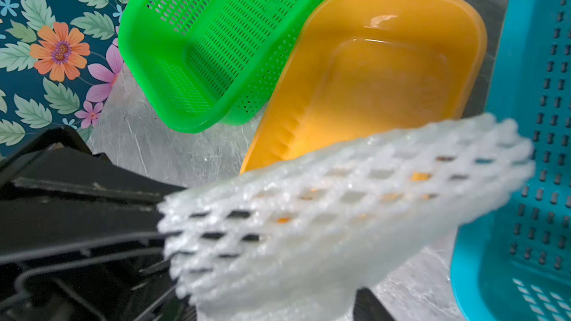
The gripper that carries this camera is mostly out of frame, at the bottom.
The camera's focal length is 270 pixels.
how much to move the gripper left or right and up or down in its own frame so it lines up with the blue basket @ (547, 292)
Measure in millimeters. right by 197 millimeters, down by 81 millimeters
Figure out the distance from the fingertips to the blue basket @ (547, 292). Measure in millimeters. 223 millimeters
